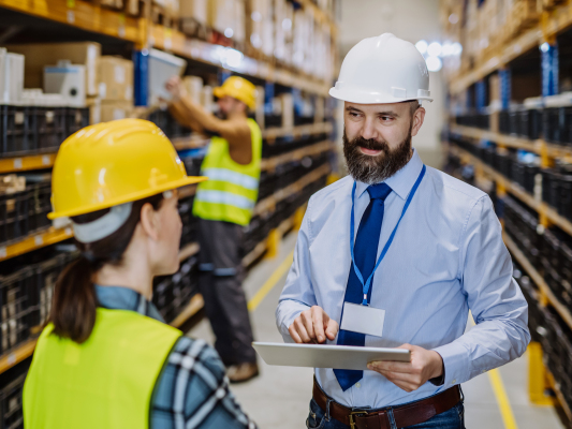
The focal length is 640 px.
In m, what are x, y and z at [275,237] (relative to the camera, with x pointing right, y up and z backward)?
(-0.16, -0.34, -9.51)

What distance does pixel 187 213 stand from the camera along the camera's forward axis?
5.70m

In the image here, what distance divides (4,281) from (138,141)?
2.04 m

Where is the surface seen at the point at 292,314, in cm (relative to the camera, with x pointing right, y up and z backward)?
(2, -32, -204)

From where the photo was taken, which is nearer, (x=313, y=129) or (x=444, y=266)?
(x=444, y=266)

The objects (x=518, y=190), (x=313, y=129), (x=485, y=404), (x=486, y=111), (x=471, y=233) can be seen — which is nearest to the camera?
(x=471, y=233)

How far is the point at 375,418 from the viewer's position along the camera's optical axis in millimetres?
1856

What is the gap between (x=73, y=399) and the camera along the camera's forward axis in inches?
47.2

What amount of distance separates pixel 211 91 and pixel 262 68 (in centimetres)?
216

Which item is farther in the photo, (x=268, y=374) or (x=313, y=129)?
(x=313, y=129)

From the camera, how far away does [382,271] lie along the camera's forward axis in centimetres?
192

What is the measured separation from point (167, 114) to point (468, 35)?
22.2ft

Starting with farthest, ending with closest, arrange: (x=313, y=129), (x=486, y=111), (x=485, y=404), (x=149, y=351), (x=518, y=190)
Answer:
(x=313, y=129), (x=486, y=111), (x=518, y=190), (x=485, y=404), (x=149, y=351)

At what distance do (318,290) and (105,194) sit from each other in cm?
92

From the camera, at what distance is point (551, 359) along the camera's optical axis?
4.16 meters

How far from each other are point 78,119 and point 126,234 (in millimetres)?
2491

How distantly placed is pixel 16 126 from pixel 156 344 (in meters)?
2.25

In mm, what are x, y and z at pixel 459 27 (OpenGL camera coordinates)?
(3307, 3563, -12195)

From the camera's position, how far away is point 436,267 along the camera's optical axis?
1.88 metres

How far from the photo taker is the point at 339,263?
199 cm

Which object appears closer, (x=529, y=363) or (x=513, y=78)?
(x=529, y=363)

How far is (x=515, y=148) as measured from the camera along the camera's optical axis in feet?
24.6

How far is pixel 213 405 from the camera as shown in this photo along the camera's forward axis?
3.81 ft
